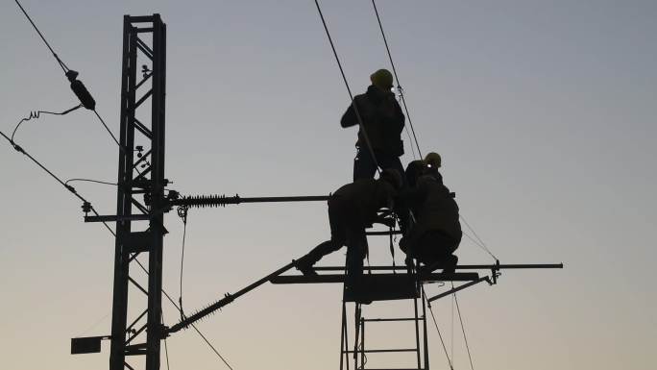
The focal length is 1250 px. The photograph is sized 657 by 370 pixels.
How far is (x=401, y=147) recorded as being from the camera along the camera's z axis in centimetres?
1622

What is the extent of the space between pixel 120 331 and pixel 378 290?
3486 mm

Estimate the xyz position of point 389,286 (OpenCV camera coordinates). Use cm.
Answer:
(75, 126, 1550)

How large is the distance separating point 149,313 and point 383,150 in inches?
145

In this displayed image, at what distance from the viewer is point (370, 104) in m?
16.1

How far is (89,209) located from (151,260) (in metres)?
1.08

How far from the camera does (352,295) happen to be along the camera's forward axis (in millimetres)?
15438

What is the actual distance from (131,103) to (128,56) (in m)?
0.65

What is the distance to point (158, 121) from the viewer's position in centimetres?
1703

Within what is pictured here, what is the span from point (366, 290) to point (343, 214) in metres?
1.08

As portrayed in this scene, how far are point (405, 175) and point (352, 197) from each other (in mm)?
2054

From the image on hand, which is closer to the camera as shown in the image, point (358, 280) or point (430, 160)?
point (358, 280)

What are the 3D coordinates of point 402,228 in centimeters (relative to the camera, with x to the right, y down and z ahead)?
(97, 56, 1634)

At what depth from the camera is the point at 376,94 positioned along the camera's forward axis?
16.2 meters

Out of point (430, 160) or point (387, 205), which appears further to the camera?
point (430, 160)

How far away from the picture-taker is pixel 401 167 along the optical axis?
1622cm

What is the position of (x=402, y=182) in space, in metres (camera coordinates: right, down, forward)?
(0.94, -0.04, 15.78)

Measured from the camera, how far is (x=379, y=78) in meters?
16.4

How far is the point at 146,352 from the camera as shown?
16.2 metres

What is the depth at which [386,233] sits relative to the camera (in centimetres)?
1639
